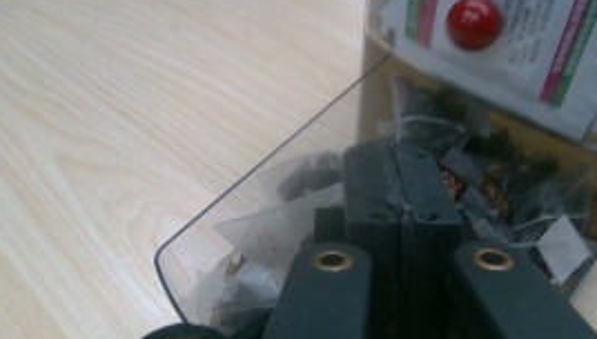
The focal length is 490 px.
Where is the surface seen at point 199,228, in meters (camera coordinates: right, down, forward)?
(-0.037, 0.022, 0.188)

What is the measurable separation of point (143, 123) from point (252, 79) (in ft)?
0.29

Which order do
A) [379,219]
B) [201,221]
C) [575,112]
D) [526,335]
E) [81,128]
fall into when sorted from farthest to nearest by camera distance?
[81,128] > [201,221] > [575,112] > [379,219] > [526,335]

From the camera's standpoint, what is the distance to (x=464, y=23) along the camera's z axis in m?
0.14

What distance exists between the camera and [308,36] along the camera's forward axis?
1.384ft

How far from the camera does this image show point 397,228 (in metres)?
0.08

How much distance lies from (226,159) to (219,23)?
0.18m

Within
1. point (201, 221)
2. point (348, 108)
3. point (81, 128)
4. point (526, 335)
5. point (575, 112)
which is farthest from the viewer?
point (81, 128)

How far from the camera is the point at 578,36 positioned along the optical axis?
13.2 cm

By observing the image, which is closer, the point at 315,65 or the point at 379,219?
the point at 379,219

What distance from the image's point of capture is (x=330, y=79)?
37.2cm

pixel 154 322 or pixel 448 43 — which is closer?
pixel 448 43

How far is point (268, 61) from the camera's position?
0.39 m

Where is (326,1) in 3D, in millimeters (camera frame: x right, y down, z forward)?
(28, -168, 475)

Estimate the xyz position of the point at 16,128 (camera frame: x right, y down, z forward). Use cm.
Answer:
(-18.5, -2.8, 33.3)

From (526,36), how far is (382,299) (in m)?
0.10

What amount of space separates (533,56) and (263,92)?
237mm

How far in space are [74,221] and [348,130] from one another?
0.519ft

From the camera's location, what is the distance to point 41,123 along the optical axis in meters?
0.34

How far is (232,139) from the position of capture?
321 millimetres

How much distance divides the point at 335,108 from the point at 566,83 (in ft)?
0.33

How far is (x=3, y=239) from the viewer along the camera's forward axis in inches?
10.41

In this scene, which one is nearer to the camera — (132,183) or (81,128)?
(132,183)
